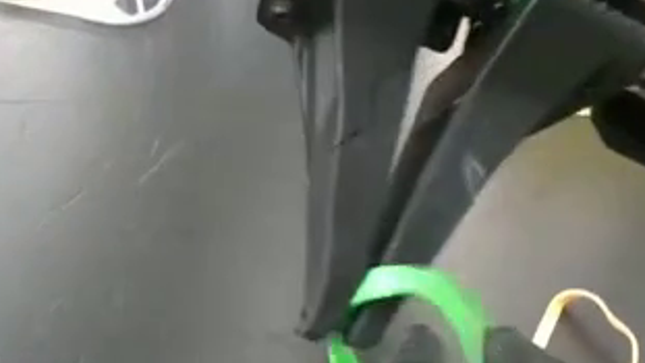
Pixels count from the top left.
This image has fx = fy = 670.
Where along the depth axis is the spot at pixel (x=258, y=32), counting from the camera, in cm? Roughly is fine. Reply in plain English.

The spot at pixel (x=258, y=32) sits 42 cm from the camera.

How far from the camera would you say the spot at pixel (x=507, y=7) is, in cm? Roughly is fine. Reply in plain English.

The depth of the spot at pixel (x=507, y=7) is 14 cm.

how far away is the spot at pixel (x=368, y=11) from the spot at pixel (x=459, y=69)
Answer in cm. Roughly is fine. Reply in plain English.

distance from the spot at pixel (x=459, y=69) to the spot at pixel (x=368, y=11) is roughly 3 cm

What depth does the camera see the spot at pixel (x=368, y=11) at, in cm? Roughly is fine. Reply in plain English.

From the lens, the spot at pixel (x=368, y=11) is about 12 cm away.

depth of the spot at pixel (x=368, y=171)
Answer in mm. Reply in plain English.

From the lens, the spot at pixel (x=368, y=171) is about 124 mm away.

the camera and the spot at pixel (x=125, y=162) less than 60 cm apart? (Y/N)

Y

